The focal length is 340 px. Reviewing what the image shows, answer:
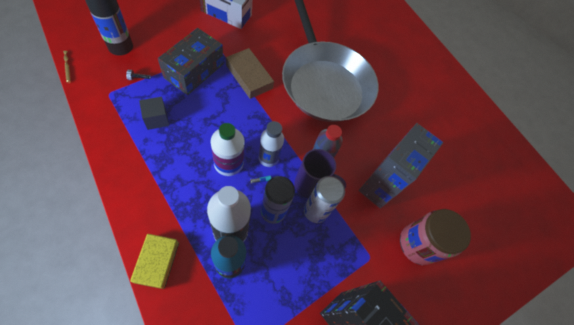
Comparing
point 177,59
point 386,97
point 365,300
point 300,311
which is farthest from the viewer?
point 386,97

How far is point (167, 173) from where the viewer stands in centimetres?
71.8

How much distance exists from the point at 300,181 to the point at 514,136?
607 mm

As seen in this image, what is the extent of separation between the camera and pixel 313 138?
80.4cm

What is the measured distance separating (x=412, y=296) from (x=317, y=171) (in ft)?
1.037

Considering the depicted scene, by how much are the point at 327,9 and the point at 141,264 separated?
83.4 centimetres

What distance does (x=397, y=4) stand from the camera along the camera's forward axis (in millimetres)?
1051

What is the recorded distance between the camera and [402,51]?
967mm

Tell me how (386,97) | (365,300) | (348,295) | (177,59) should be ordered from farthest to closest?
(386,97), (177,59), (348,295), (365,300)

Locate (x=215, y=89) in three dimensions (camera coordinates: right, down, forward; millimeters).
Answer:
(-174, -177, 826)

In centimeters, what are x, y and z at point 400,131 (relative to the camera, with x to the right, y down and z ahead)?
(28.2, -7.7, 84.5)

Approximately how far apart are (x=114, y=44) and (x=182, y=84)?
0.636 feet

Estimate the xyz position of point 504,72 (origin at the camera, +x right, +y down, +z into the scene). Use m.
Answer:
(1.468, -0.610, 2.290)

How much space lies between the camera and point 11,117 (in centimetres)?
169.2

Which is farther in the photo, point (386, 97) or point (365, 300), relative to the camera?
point (386, 97)

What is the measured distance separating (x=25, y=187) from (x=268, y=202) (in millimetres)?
1505

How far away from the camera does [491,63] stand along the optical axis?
7.578ft

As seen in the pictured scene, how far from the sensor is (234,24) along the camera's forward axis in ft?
3.007

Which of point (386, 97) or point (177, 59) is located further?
point (386, 97)

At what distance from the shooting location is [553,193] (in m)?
0.825

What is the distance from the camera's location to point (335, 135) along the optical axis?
67.9 centimetres

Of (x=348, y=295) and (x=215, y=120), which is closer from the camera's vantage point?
(x=348, y=295)

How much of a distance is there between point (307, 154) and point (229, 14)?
48.1 cm
